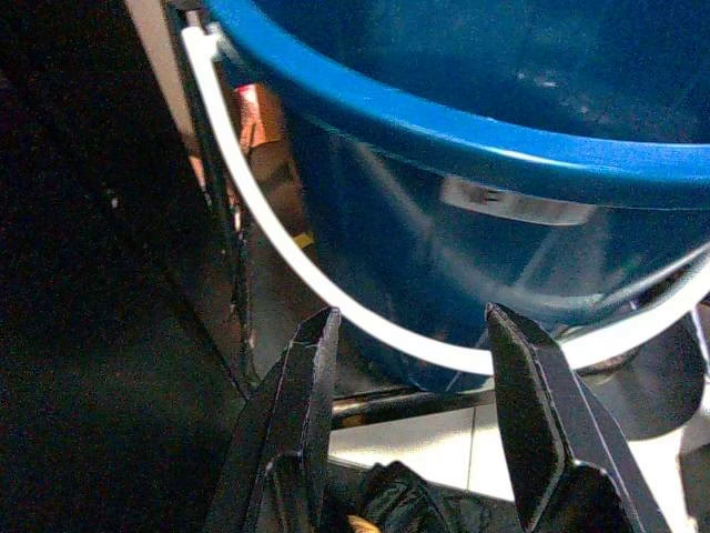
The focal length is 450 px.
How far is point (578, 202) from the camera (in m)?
0.135
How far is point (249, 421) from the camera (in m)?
0.074
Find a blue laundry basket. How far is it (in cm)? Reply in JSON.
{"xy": [506, 152], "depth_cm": 12.8}
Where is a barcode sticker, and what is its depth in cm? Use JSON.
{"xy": [459, 193], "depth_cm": 16.2}
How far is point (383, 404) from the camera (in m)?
0.432
